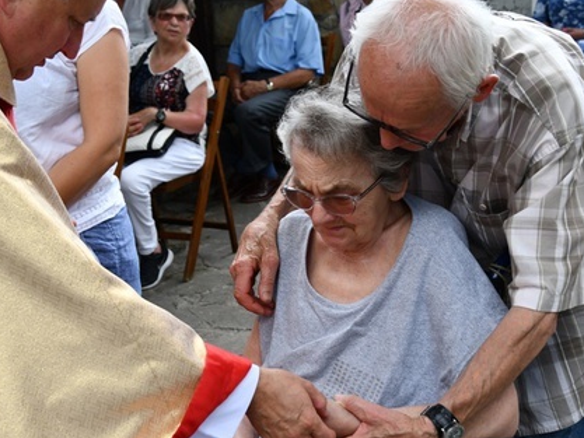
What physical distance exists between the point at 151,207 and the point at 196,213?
312mm

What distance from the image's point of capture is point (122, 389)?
139 centimetres

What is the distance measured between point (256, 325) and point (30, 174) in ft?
3.29

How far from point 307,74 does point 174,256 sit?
5.12 ft

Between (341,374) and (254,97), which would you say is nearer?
(341,374)

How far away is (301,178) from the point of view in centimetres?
216

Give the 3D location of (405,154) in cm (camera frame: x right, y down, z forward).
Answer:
(23, -13, 214)

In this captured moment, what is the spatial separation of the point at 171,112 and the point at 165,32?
43 centimetres

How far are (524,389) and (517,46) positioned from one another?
0.71 meters

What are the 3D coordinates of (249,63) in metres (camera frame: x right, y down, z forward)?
(-0.27, -1.00, 6.72)

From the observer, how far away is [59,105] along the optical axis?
2.58 metres

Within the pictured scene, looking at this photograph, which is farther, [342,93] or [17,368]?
[342,93]

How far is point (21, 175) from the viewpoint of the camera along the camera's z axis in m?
1.38

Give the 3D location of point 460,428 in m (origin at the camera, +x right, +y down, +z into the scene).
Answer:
(0.31, 0.38, 1.88)

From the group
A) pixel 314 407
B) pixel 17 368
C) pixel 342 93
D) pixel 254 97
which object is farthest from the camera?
pixel 254 97

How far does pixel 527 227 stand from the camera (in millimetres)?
1916

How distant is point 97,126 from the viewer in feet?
8.41

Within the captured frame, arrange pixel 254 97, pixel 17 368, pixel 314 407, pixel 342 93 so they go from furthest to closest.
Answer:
pixel 254 97, pixel 342 93, pixel 314 407, pixel 17 368

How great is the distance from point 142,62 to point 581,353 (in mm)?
3923

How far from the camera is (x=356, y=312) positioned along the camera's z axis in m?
2.15

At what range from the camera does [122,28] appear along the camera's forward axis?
2.60 metres

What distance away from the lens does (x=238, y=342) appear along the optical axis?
14.7 ft

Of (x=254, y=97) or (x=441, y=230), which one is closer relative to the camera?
(x=441, y=230)
